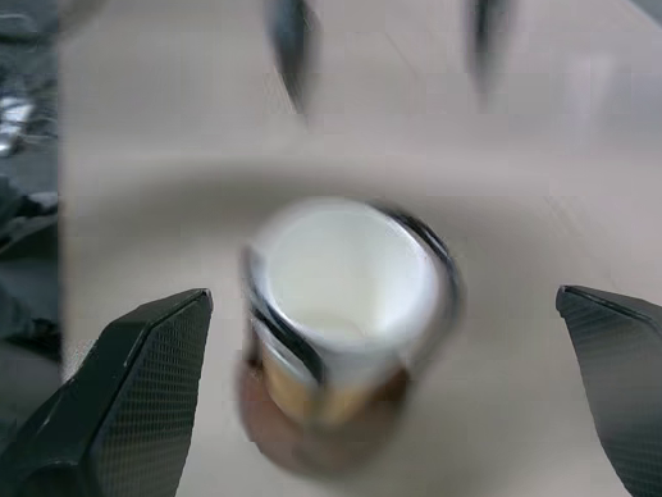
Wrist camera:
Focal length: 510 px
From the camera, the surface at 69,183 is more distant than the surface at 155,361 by 31 cm.
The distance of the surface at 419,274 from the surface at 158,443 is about 13 cm.
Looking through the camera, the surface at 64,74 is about 46 cm away.
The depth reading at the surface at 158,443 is 7 cm.
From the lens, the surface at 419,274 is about 19 cm away.
